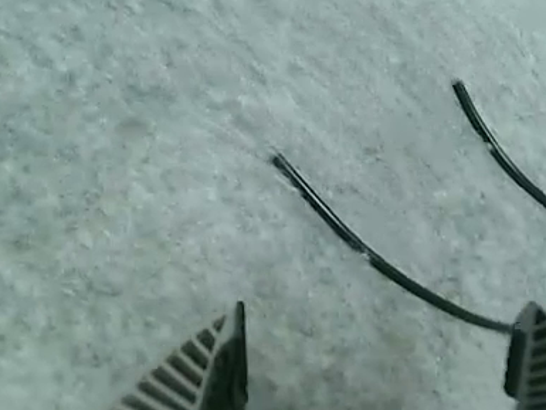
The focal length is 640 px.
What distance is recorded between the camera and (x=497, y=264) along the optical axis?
263mm

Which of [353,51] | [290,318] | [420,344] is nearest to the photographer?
[290,318]

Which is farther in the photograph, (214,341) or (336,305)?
(336,305)

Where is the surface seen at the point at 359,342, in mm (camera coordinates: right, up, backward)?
(29, -46, -210)

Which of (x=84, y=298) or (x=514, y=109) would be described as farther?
(x=514, y=109)

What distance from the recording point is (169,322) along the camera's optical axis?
0.182 meters

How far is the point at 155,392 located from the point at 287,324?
10.8 centimetres

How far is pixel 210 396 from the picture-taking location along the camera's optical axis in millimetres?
96

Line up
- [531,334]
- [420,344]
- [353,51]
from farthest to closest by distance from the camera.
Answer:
[353,51]
[420,344]
[531,334]

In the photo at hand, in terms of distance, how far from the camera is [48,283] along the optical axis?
0.171 m

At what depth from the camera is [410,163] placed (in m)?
0.261

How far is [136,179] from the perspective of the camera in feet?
0.637

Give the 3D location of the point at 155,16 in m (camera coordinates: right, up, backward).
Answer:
(-0.040, 0.064, -0.222)

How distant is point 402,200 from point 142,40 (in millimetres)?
113

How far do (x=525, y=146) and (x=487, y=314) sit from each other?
10.2 cm

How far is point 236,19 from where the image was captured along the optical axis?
242mm

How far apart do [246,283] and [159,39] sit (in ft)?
0.288

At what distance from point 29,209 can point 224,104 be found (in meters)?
0.076

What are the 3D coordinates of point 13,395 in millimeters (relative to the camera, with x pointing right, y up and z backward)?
(-61, -45, -156)

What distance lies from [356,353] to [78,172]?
0.103 m

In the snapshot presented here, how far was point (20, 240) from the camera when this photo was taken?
17.1 centimetres

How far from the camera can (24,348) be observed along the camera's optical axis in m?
0.161

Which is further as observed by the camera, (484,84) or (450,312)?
(484,84)
